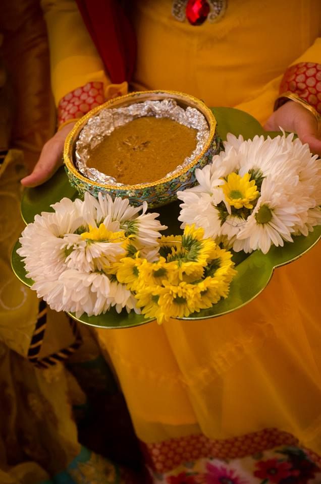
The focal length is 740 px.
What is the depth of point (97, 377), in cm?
135.1
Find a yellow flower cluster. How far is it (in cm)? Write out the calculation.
Position in the image: (178, 276)
Edges: (127, 288), (232, 261)
Span in the image = √((232 − 127)² + (288 − 261)²) = 108 px
Physical span ≈ 11.0 cm
Depth = focal length × physical span / span in the image = 740 × 11.0 / 108 = 75.4 cm
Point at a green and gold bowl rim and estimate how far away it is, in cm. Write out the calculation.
Position in the image: (124, 104)
Edges: (63, 154), (212, 113)
Span in the image = √((212 − 63)² + (154 − 113)²) = 155 px
Physical span ≈ 19.4 cm
Depth = focal length × physical span / span in the image = 740 × 19.4 / 155 = 92.6 cm
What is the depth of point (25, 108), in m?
1.184
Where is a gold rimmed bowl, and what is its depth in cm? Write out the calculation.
Position in the image: (154, 187)
Edges: (68, 174), (216, 136)
Span in the image = √((216 − 68)² + (174 − 136)²) = 153 px
Physical span ≈ 17.8 cm
Depth = focal length × physical span / span in the image = 740 × 17.8 / 153 = 86.1 cm
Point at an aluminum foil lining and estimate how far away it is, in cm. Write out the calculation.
Position in the image: (126, 116)
Edges: (76, 146), (202, 115)
Span in the image = √((202 − 76)² + (146 − 115)²) = 130 px
Physical span ≈ 16.5 cm
Depth = focal length × physical span / span in the image = 740 × 16.5 / 130 = 93.9 cm
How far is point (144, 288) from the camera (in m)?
0.747
